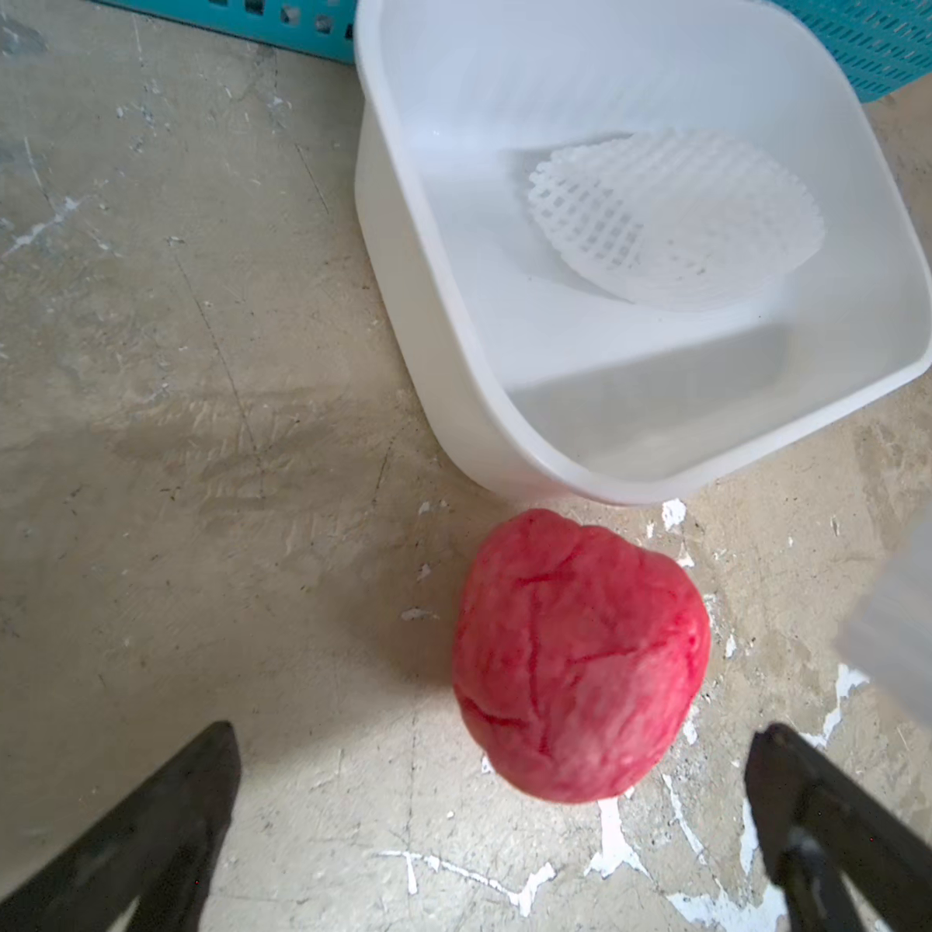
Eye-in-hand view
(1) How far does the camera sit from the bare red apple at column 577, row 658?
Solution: 12.2 centimeters.
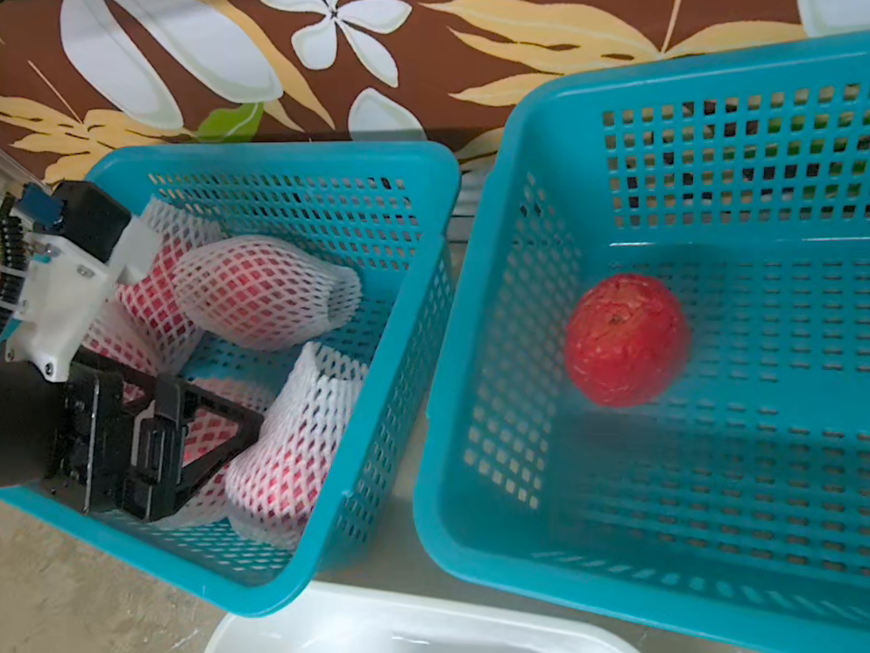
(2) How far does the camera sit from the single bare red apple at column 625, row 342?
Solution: 30.3 centimeters.
